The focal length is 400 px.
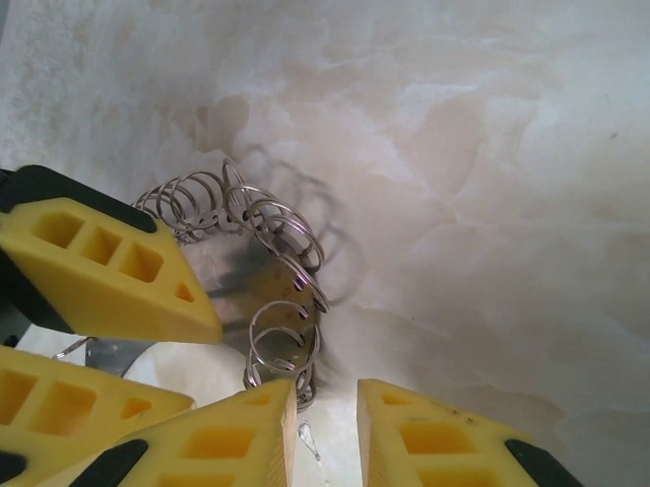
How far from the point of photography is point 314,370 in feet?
0.41

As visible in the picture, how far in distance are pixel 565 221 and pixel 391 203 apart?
0.04 m

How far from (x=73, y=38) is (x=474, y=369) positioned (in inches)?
14.80

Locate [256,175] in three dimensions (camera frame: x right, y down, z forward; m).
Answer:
(-0.027, -0.028, 0.154)

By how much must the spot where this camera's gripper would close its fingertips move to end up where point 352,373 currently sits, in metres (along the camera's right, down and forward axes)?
(0.008, 0.002, 0.024)

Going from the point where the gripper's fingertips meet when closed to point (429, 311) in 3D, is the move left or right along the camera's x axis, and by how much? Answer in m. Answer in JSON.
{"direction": "right", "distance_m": 0.027}

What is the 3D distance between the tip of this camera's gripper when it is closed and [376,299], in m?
0.03

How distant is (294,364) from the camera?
13.0cm

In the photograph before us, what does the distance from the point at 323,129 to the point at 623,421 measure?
111 mm

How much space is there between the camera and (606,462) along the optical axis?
0.08m

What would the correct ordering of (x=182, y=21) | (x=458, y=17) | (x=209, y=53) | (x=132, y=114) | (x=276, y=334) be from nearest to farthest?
(x=458, y=17)
(x=276, y=334)
(x=209, y=53)
(x=182, y=21)
(x=132, y=114)

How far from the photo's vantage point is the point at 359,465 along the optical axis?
113 millimetres

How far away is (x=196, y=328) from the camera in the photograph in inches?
4.62

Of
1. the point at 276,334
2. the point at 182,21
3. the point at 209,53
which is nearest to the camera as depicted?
the point at 276,334

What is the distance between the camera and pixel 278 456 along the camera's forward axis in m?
0.07

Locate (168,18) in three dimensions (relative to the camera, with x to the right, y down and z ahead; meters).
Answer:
(-0.086, -0.125, 0.216)

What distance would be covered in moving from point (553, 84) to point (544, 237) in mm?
36

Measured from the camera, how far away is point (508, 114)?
9.7 cm

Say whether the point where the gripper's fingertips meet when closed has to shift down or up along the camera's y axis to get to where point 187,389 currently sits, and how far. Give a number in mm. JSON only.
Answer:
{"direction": "down", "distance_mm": 25}

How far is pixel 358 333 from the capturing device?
0.12 m

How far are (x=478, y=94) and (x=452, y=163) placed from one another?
0.02 metres

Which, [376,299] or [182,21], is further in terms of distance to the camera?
[182,21]

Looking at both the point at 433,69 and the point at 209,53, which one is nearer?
the point at 433,69

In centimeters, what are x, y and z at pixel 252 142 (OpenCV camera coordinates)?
(-2.9, -4.2, 15.8)

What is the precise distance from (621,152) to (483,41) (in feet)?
0.15

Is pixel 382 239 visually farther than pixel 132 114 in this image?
No

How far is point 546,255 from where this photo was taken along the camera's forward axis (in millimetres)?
89
